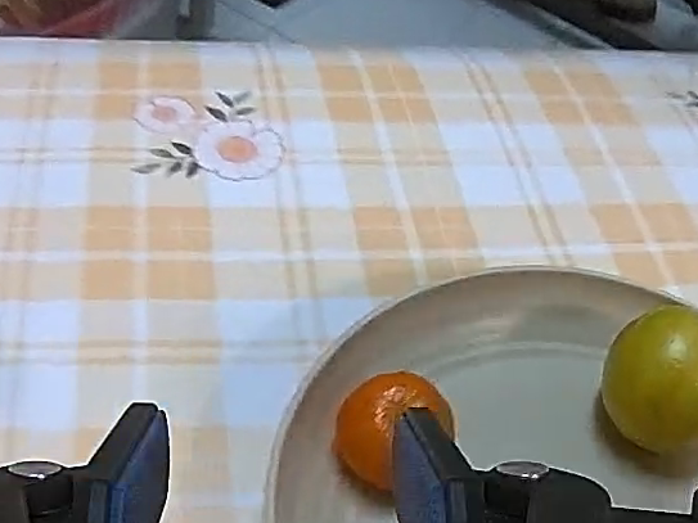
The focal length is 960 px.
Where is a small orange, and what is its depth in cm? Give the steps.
Position in the image: (361, 446)
Endpoints: (343, 465), (431, 384)
Size in the image = √((431 − 343)² + (465 − 384)²) = 120 px
Physical size ≈ 3.6 cm
Depth = focal length × physical size / size in the image = 960 × 3.6 / 120 = 28.8 cm
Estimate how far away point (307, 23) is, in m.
1.389
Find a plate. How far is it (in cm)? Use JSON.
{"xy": [512, 342], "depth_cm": 32.6}
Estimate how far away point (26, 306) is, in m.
0.334
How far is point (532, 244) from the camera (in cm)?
37.8
